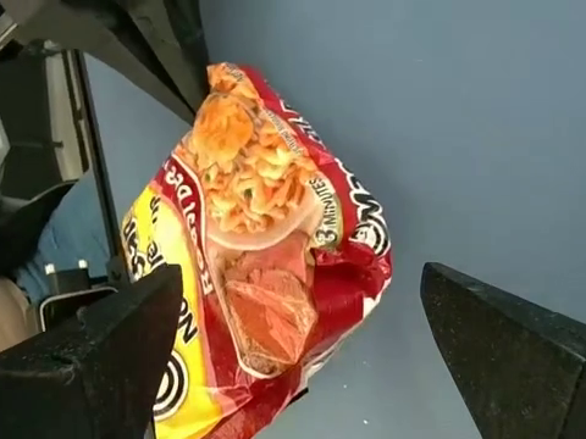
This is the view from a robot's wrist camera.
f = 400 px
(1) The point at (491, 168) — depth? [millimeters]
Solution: approximately 117 mm
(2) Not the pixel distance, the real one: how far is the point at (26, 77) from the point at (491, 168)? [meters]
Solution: approximately 2.550 m
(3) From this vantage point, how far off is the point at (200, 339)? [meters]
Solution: approximately 0.123 m
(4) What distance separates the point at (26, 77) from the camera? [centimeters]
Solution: approximately 205.3 cm
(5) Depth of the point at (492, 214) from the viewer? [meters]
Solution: approximately 0.117 m
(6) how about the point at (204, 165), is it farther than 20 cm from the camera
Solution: no
